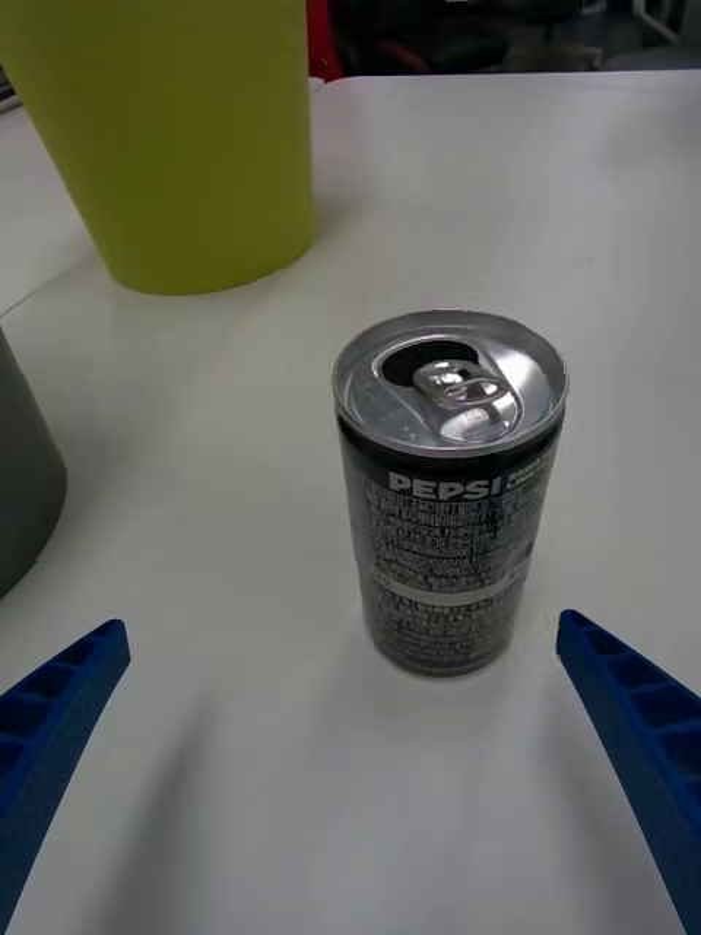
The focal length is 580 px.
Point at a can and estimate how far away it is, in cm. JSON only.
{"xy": [449, 453], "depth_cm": 11.5}
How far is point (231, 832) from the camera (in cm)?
16.1
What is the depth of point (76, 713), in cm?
12.0
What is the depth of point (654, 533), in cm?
21.6
